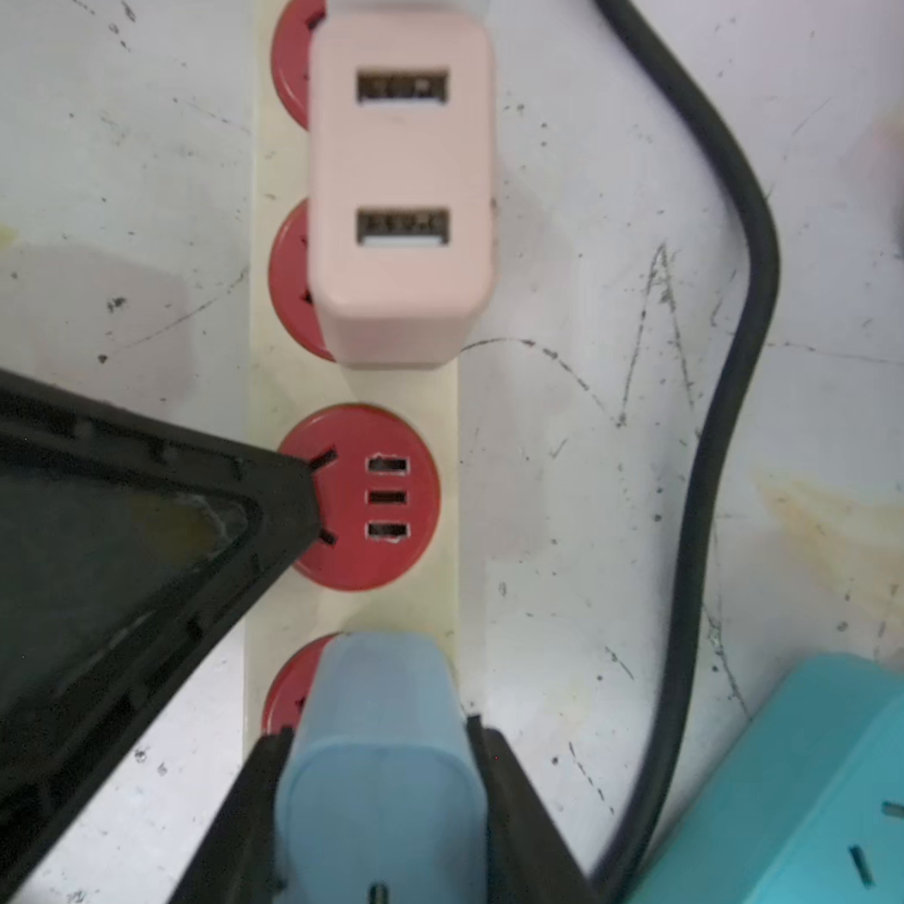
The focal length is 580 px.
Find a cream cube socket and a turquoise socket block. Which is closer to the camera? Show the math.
Cream cube socket: pixel (398, 65), depth ≈ 8.3 cm
Turquoise socket block: pixel (851, 845), depth ≈ 12.3 cm
Depths: 8.3 < 12.3
Answer: cream cube socket
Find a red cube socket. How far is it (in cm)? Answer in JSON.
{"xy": [364, 452], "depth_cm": 12.1}
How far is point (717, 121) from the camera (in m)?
0.161
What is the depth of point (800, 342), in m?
0.165
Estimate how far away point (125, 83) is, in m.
0.152
